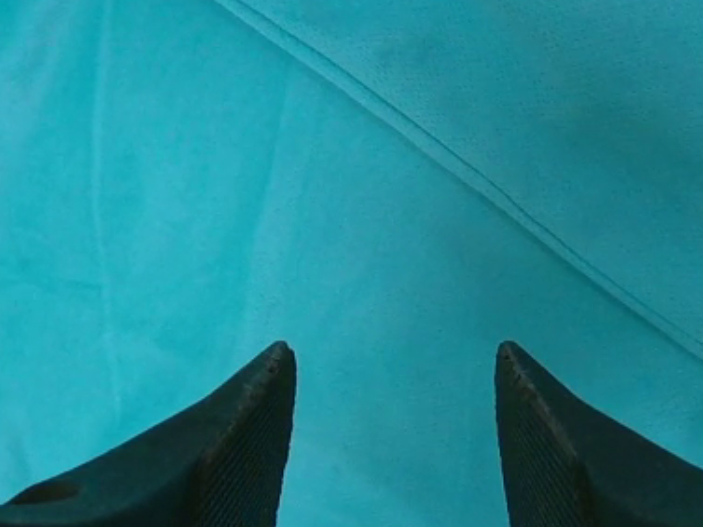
Out of pixel (690, 343) and pixel (340, 246), which is closer in?
[1] pixel (690, 343)
[2] pixel (340, 246)
1
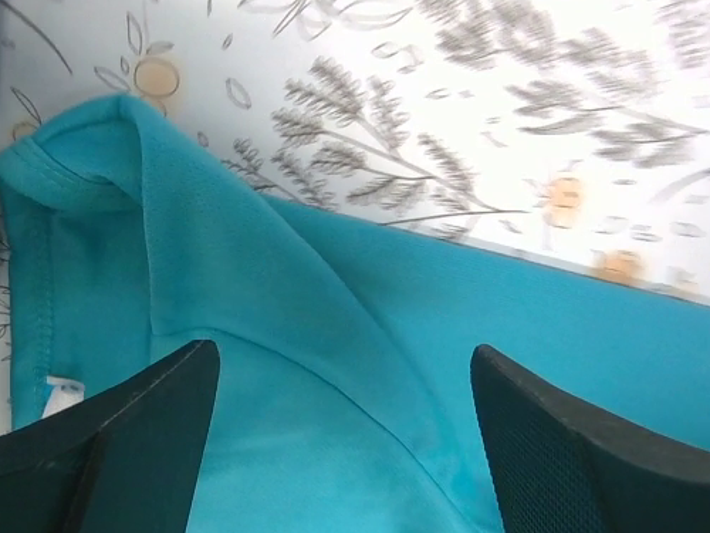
Out of pixel (142, 489) and pixel (108, 314), which is closer in?
[1] pixel (108, 314)
[2] pixel (142, 489)
2
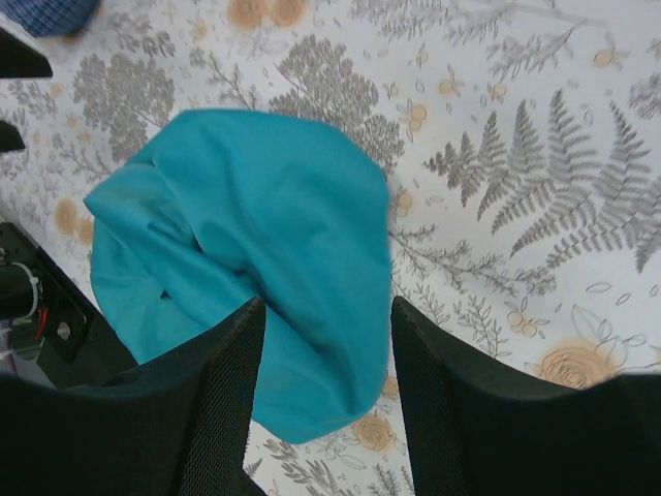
Out of pixel (411, 38) and pixel (20, 200), which is closer in?
[1] pixel (20, 200)
[2] pixel (411, 38)
2
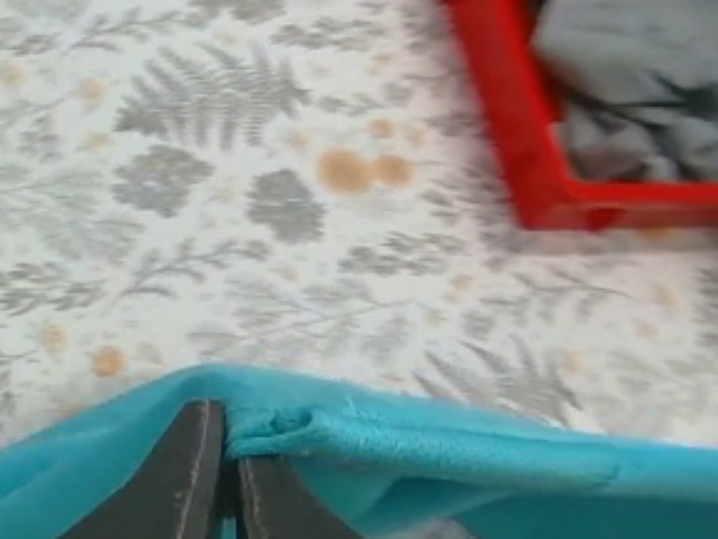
Out of pixel (257, 537) and pixel (473, 306), which is closer in?
[1] pixel (473, 306)
[2] pixel (257, 537)
2
